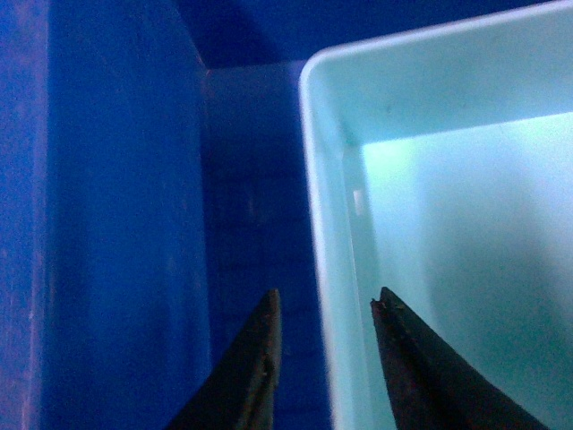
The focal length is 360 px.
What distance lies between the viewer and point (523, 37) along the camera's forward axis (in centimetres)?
15.6

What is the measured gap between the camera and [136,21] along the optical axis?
15.5 centimetres

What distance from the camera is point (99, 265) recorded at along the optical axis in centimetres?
10.8

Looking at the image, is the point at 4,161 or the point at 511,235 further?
the point at 511,235

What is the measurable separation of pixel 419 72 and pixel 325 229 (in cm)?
9.2

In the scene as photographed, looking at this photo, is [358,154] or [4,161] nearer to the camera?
[4,161]

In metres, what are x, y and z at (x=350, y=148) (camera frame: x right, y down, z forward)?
(0.035, -0.050, 0.236)

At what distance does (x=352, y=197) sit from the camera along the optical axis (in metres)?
0.229

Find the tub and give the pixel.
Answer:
(430,90)

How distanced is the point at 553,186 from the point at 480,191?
0.140ft

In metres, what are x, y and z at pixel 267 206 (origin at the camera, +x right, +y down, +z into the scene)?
(-0.019, -0.012, 0.241)

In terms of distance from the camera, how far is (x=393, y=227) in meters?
0.224

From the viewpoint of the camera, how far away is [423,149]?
233 mm

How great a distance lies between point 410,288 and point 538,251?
79 millimetres

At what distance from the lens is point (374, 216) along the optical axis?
0.226 m

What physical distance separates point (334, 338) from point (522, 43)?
151 millimetres

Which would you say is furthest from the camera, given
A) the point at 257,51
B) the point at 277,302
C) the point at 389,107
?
the point at 257,51

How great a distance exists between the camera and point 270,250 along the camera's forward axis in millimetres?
234
